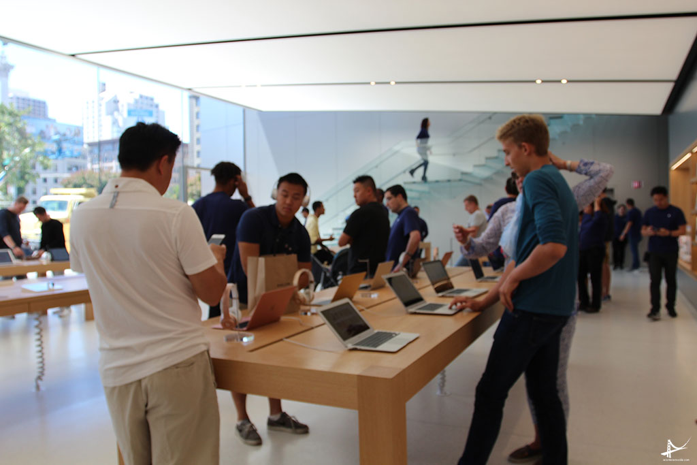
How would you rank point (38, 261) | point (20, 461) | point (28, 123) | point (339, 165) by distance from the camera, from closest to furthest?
point (20, 461) → point (38, 261) → point (28, 123) → point (339, 165)

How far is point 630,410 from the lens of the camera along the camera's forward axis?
3.16 m

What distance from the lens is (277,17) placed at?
456 cm

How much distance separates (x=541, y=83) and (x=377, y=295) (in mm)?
4895

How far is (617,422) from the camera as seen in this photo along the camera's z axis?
297 centimetres

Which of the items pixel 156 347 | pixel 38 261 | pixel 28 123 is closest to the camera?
pixel 156 347

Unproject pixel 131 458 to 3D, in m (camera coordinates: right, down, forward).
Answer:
(-0.64, 0.66, 1.50)

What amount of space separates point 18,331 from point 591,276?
22.6ft

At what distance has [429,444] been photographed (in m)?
2.71

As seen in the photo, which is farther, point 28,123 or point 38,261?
point 28,123

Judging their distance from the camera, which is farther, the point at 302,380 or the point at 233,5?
the point at 233,5

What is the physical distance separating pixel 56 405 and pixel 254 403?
133 centimetres

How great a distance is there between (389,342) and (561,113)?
9337 millimetres

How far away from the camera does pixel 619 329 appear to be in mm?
5426

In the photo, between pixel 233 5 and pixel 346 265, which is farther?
pixel 346 265

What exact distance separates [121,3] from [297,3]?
1.45m

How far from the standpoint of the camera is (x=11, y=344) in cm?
514

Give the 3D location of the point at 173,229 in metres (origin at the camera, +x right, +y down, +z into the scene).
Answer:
(-0.48, -0.01, 1.40)

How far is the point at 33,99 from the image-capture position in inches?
316

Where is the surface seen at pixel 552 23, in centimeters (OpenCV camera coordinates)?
(180, -184, 448)

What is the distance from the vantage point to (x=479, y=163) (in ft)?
36.9

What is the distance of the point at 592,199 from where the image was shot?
96.3 inches

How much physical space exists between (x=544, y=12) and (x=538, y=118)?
2.78 meters
